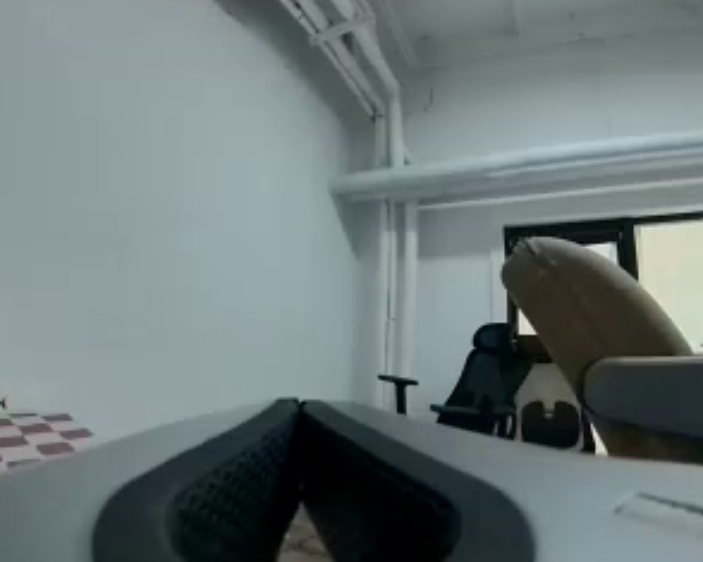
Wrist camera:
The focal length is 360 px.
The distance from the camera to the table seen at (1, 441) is 1.9 feet.
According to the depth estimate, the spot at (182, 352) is 4.3 feet from the camera.
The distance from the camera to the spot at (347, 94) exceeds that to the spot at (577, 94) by 2.0 feet.
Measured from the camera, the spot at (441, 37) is 8.0 feet away.
